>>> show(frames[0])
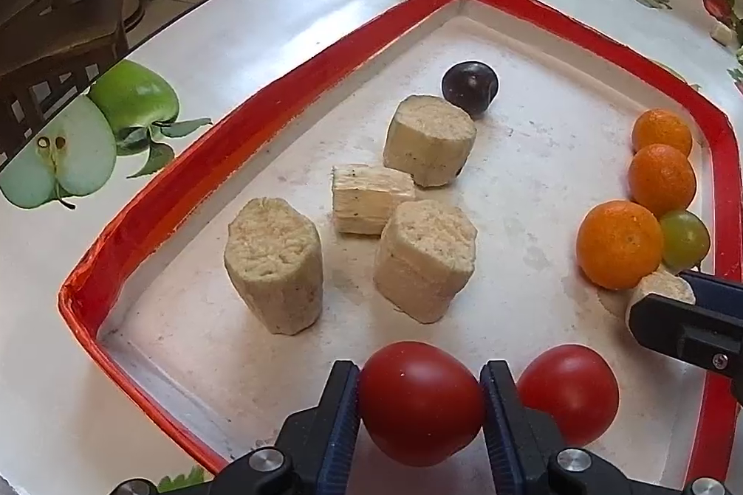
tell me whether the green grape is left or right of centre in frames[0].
Right
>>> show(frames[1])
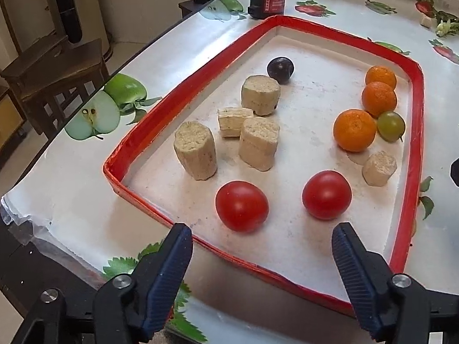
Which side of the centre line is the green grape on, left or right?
Right
